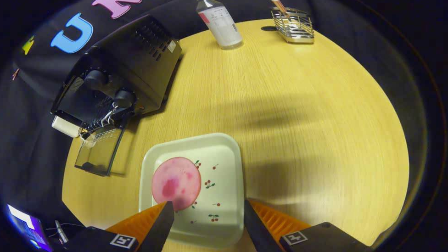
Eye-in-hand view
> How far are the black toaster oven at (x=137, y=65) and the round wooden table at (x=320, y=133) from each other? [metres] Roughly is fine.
0.30 m
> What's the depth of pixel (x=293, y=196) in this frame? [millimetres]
141 mm
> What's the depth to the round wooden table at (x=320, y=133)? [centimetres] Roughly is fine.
17 cm
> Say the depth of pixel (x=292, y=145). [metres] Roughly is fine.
0.17 m
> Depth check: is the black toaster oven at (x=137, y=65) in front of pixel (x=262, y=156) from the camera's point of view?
no
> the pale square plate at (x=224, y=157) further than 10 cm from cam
yes
